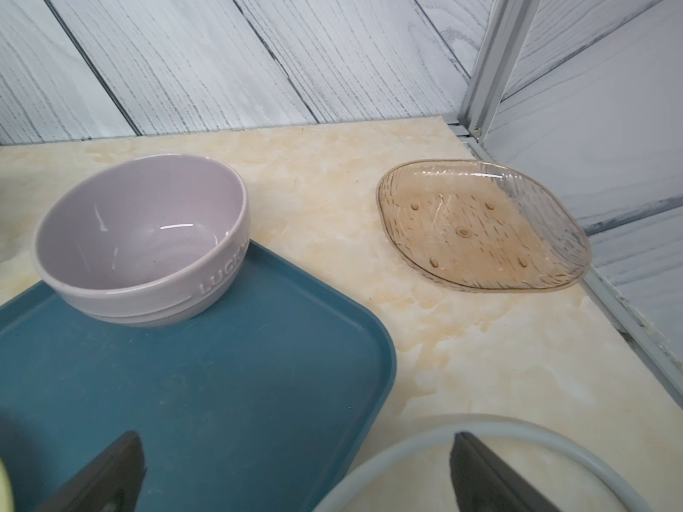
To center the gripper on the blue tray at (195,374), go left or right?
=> left
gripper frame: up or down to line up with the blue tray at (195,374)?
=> down
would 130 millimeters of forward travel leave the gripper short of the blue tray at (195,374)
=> nope
